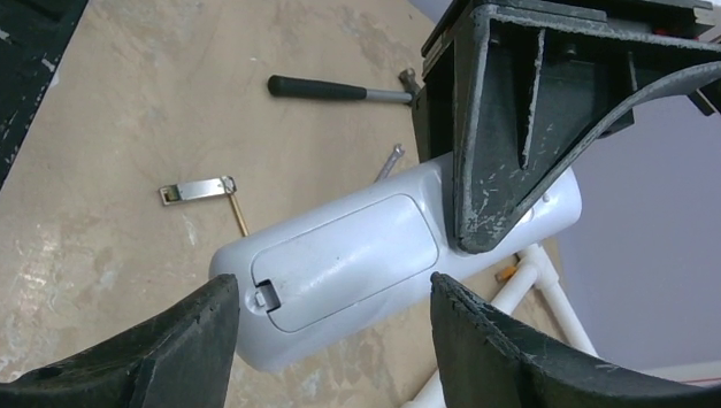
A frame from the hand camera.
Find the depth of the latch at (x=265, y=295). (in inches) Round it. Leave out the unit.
6
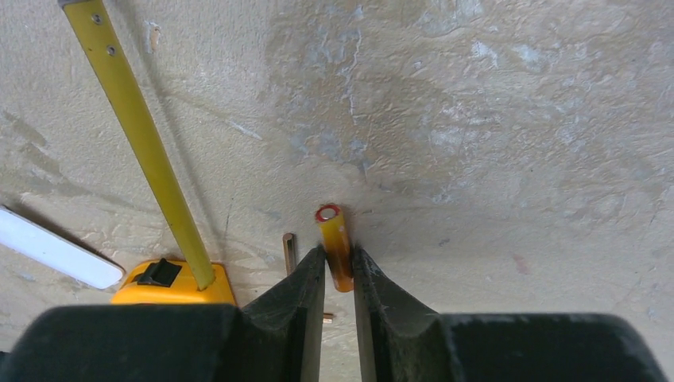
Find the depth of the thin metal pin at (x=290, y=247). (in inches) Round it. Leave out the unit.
6
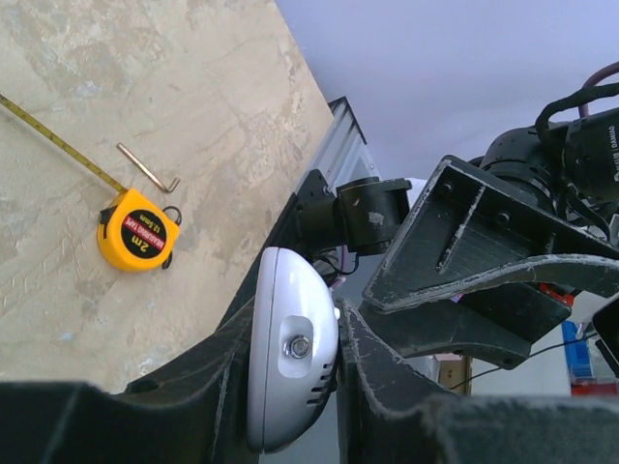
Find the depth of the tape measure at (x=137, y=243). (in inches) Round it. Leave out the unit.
13
